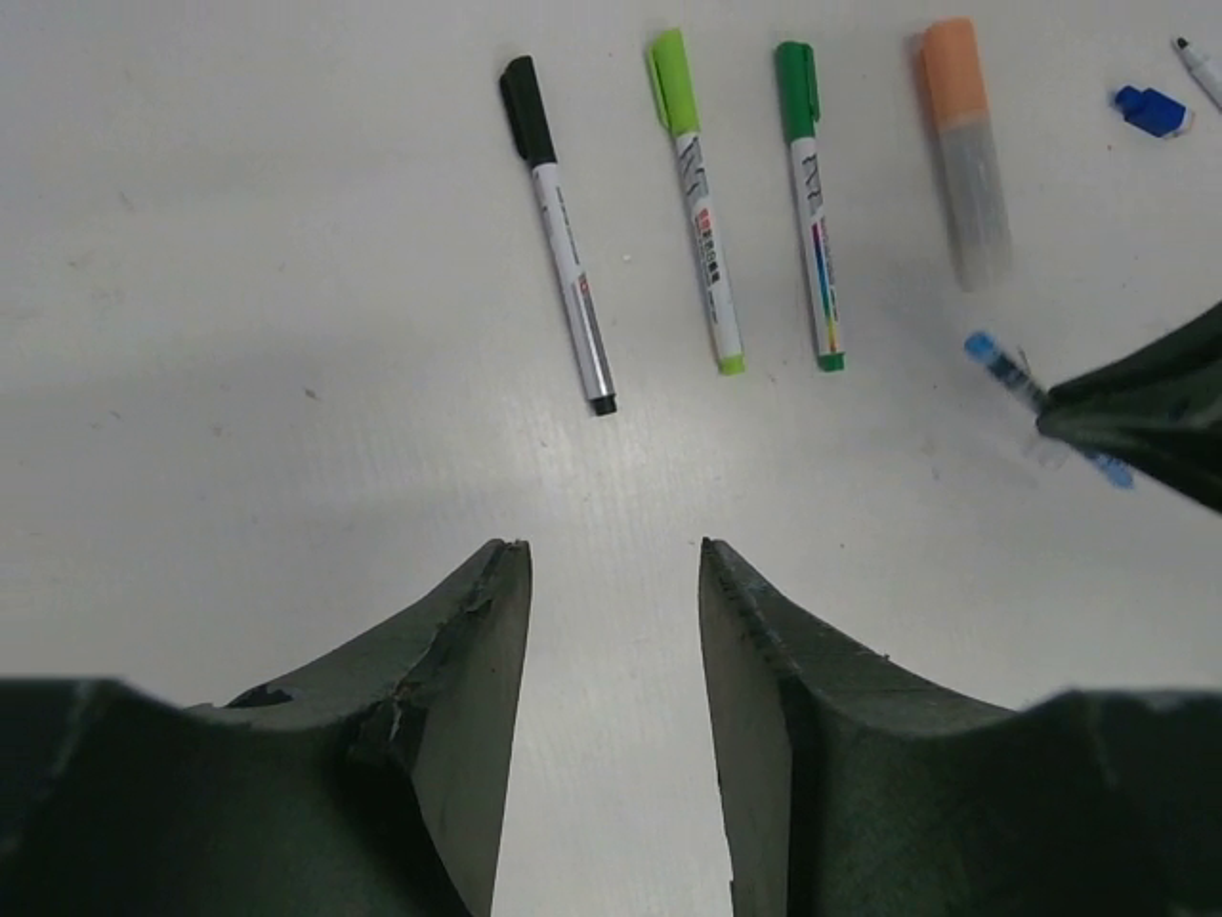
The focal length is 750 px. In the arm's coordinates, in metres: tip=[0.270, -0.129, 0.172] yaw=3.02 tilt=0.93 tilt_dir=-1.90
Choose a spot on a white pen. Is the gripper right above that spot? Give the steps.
White pen: pixel (669, 58)
Spot straight below the gripper: (512, 520)
Offset right in the image ≈ 0.059 m
Offset up in the image ≈ 0.188 m
Image right, in the arm's axes = (cos(yaw), sin(yaw)) = (cos(3.02), sin(3.02)) = (-0.993, 0.121)
Image up, in the arm's axes = (-sin(yaw), cos(yaw)) = (-0.121, -0.993)
Move = offset right * image right + offset up * image up = 0.059 * (-0.993, 0.121) + 0.188 * (-0.121, -0.993) = (-0.081, -0.180) m
Target = tip + move = (0.270, -0.129) + (-0.081, -0.180) = (0.189, -0.309) m
Length of the move = sqrt((-0.081)^2 + (-0.180)^2) = 0.197 m
Lined up (within 0.02 m)? 0.197 >= 0.02, so no
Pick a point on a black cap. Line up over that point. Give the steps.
Black cap: pixel (520, 85)
Spot straight below the gripper: (512, 520)
Offset right in the image ≈ -0.001 m
Offset up in the image ≈ 0.168 m
Image right, in the arm's axes = (cos(yaw), sin(yaw)) = (cos(3.02), sin(3.02)) = (-0.993, 0.121)
Image up, in the arm's axes = (-sin(yaw), cos(yaw)) = (-0.121, -0.993)
Move = offset right * image right + offset up * image up = -0.001 * (-0.993, 0.121) + 0.168 * (-0.121, -0.993) = (-0.019, -0.167) m
Target = tip + move = (0.270, -0.129) + (-0.019, -0.167) = (0.251, -0.296) m
Length of the move = sqrt((-0.019)^2 + (-0.167)^2) = 0.168 m
Lined up before moving (within 0.02 m)? 0.168 >= 0.02, so no
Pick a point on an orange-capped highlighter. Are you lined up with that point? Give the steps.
Orange-capped highlighter: pixel (951, 58)
Spot straight below the gripper: (512, 520)
Offset right in the image ≈ 0.186 m
Offset up in the image ≈ 0.202 m
Image right, in the arm's axes = (cos(yaw), sin(yaw)) = (cos(3.02), sin(3.02)) = (-0.993, 0.121)
Image up, in the arm's axes = (-sin(yaw), cos(yaw)) = (-0.121, -0.993)
Move = offset right * image right + offset up * image up = 0.186 * (-0.993, 0.121) + 0.202 * (-0.121, -0.993) = (-0.209, -0.178) m
Target = tip + move = (0.270, -0.129) + (-0.209, -0.178) = (0.061, -0.307) m
Length of the move = sqrt((-0.209)^2 + (-0.178)^2) = 0.275 m
Lined up (within 0.02 m)? 0.275 >= 0.02, so no
